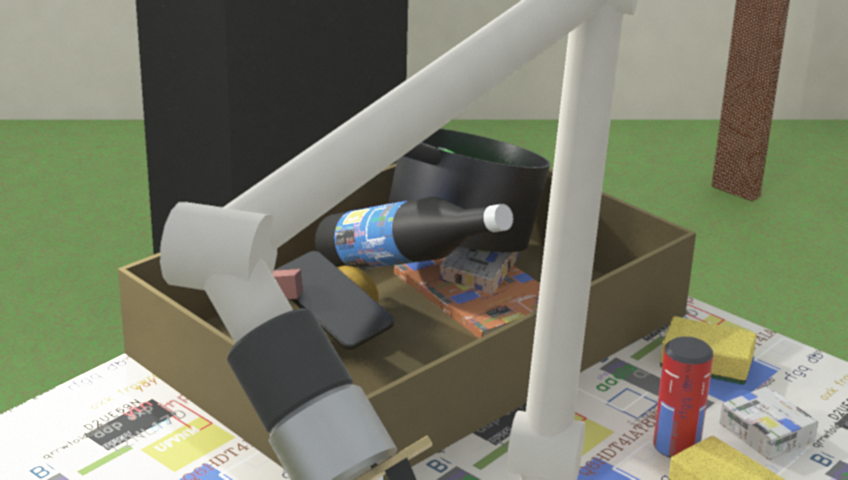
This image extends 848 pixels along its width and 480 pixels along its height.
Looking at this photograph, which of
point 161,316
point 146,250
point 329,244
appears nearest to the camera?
point 161,316

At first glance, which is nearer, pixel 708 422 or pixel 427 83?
pixel 427 83

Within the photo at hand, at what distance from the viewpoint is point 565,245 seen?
52.17 inches

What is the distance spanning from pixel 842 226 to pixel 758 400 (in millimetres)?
2470

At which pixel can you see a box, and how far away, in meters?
(477, 268), 1.908 meters

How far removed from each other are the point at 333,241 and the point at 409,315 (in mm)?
143

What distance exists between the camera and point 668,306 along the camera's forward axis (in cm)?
186.8

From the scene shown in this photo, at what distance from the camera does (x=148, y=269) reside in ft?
5.761

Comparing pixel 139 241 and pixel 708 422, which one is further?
pixel 139 241

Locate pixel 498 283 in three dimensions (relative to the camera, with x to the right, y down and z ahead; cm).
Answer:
(9.8, 5.7, 191.5)

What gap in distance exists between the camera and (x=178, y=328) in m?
1.667

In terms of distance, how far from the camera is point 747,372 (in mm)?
1760

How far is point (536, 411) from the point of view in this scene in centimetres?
136.8

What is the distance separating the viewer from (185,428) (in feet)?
5.426

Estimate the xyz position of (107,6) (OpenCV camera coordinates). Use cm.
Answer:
(-94.7, -69.9, 435.8)

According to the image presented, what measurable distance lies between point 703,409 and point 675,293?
29.2cm

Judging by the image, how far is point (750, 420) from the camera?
164.5 cm

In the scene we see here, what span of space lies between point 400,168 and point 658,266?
0.355 meters
